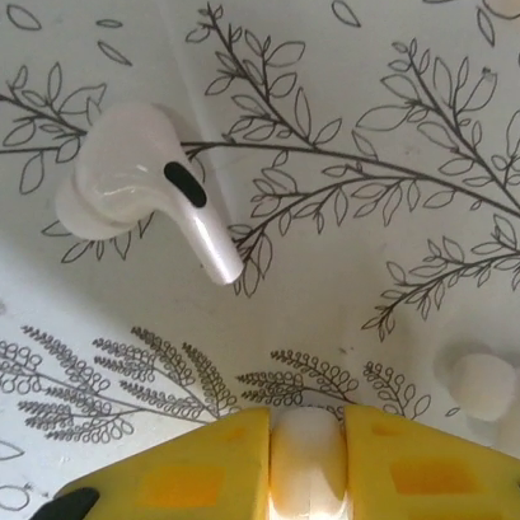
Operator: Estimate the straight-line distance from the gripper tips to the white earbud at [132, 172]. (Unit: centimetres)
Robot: Distance is 5.7 cm.
